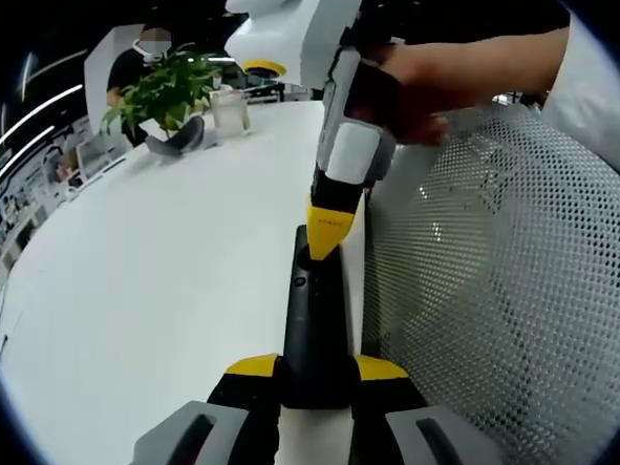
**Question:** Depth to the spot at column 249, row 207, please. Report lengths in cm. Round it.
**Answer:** Looks like 26 centimeters.

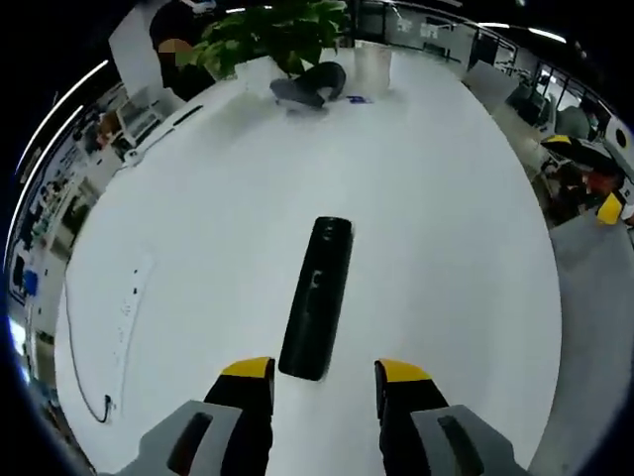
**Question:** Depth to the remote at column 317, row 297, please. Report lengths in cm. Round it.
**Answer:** Looks like 18 centimeters.

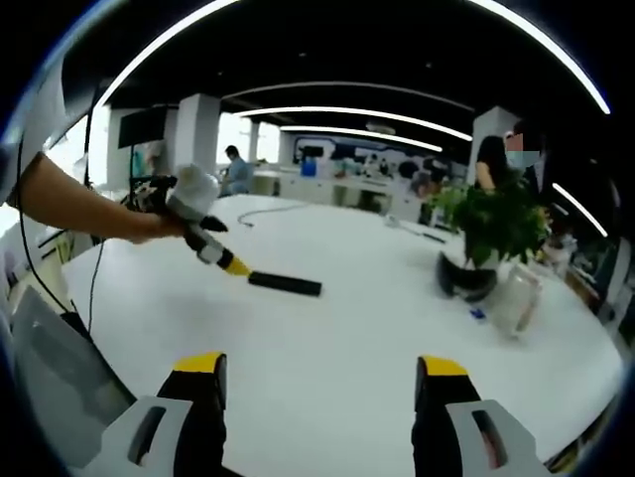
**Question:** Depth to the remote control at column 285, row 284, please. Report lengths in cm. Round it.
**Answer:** Looks like 40 centimeters.

